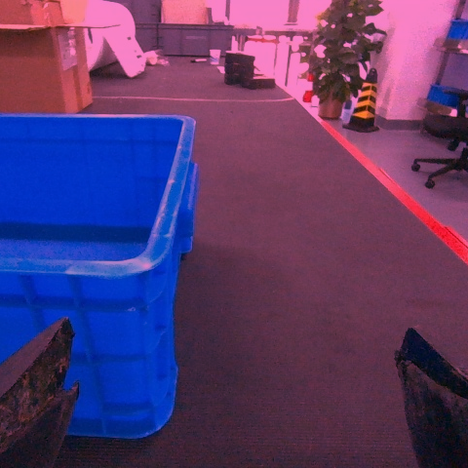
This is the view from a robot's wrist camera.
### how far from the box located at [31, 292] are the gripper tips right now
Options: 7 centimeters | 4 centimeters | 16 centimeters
16 centimeters

